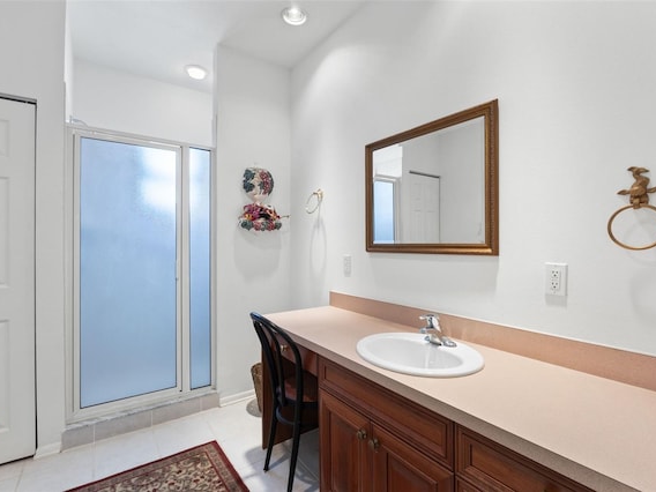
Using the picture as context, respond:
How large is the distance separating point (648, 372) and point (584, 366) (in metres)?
0.16

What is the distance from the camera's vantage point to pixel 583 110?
1.12 m

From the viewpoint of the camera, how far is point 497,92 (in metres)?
1.38

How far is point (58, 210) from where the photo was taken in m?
2.07

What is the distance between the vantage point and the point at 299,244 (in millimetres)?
2797

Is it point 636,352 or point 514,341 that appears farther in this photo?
point 514,341

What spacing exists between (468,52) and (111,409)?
3012mm

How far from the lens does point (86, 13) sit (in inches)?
89.6

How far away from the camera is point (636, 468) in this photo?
25.1 inches

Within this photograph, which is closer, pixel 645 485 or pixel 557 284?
pixel 645 485

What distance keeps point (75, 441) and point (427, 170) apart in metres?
2.66

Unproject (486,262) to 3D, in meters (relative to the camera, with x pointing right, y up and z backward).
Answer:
(0.69, -0.07, -1.42)

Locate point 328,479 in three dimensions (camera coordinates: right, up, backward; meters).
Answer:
(0.01, -1.04, -1.48)

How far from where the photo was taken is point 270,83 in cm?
284

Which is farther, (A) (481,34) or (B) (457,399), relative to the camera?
(A) (481,34)

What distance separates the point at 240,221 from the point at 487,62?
1.96 m

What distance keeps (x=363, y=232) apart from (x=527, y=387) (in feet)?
4.28

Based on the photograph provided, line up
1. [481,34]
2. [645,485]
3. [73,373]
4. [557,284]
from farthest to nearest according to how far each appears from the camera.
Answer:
[73,373], [481,34], [557,284], [645,485]

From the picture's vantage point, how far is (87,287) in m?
2.24

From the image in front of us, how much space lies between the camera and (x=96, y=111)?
9.47 feet

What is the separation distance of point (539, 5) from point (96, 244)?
273 centimetres

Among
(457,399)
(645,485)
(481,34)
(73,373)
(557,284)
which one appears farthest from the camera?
(73,373)

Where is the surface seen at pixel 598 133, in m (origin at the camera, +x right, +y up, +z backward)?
(0.90, 0.38, -1.09)
